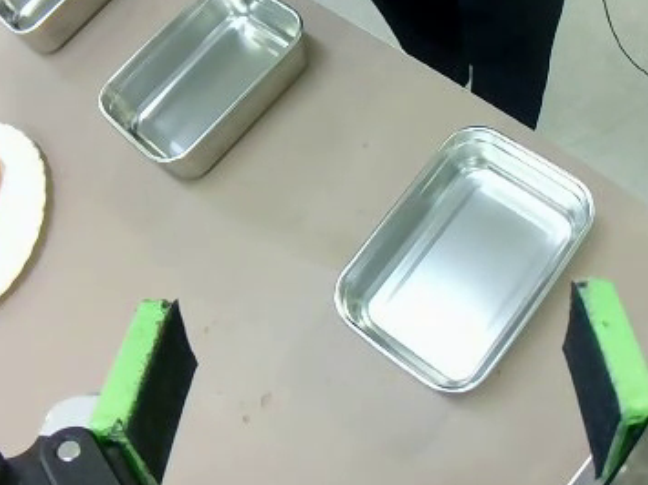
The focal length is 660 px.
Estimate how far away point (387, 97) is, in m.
0.587
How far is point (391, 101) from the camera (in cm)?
58.5
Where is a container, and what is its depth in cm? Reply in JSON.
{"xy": [459, 265], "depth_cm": 50.4}
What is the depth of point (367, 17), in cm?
174.5
